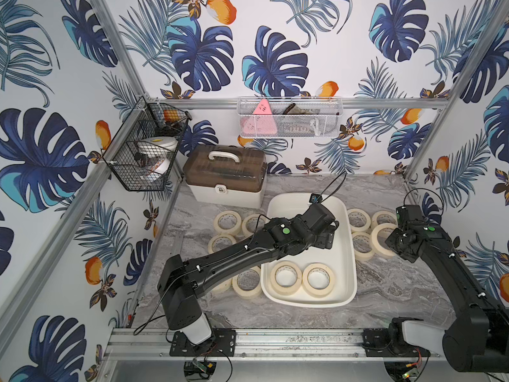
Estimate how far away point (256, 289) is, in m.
0.84
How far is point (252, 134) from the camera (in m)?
0.93
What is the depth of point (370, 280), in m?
0.89
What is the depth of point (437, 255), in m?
0.53
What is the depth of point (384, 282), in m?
0.89
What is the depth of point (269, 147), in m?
1.15
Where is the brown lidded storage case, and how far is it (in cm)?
(236, 177), 100.9 cm
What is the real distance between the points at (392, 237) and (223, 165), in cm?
68.1
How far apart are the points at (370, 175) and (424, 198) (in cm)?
27.5
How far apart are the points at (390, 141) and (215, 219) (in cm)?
86.8
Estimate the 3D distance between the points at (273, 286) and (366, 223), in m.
0.47
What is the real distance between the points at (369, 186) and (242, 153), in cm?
64.4
